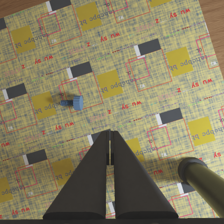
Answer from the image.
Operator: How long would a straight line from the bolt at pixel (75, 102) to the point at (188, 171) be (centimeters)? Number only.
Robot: 39.4
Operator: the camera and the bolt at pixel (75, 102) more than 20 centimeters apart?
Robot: Yes.
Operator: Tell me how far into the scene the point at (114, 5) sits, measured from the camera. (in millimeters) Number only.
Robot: 447
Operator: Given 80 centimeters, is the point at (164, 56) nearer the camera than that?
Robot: Yes.
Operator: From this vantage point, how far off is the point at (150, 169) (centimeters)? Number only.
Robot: 44.9
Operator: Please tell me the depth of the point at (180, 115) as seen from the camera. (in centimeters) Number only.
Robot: 44.5
